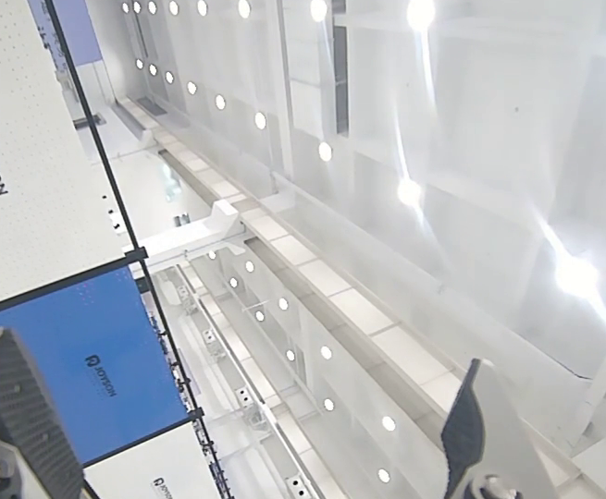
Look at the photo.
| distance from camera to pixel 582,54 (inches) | 238.1 |
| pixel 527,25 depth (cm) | 649.6 |
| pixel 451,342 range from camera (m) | 9.247 |
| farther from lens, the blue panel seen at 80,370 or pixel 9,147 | blue panel seen at 80,370 |
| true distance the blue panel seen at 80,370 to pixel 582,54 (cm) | 662.3 |
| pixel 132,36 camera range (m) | 15.957 |
